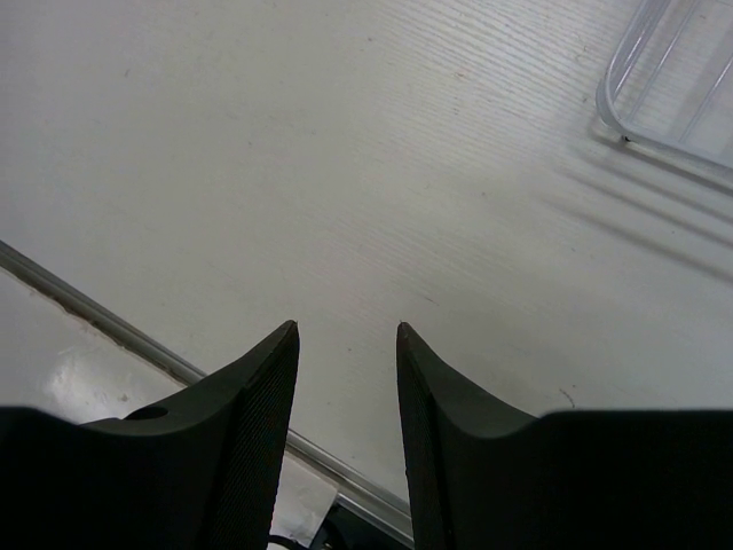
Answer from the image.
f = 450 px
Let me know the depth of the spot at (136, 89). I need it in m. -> about 0.359 m
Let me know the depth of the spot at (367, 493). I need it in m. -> about 0.362 m
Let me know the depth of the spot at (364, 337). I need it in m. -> about 0.338 m
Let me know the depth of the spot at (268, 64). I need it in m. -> about 0.322 m
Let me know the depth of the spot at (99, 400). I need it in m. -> about 0.428 m
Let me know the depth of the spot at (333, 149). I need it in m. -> about 0.319 m
